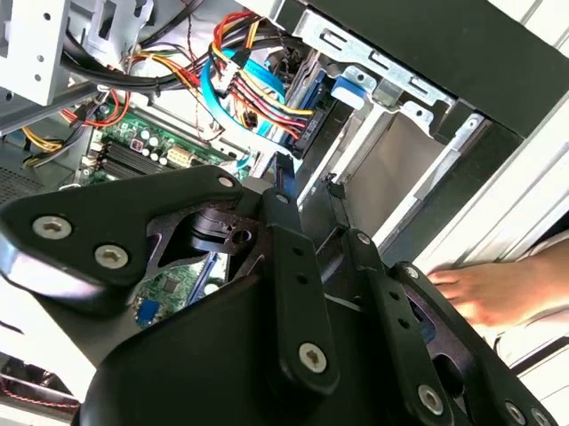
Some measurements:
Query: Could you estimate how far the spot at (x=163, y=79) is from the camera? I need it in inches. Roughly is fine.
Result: 11 inches
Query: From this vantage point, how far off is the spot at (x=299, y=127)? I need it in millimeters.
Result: 187 millimeters
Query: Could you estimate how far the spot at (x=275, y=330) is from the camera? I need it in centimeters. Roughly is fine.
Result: 7 centimeters
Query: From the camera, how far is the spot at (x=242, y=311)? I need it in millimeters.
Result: 76 millimeters
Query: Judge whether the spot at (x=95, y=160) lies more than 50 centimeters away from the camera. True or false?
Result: false
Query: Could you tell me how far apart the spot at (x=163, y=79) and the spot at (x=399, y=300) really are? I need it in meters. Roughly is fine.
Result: 0.26 meters
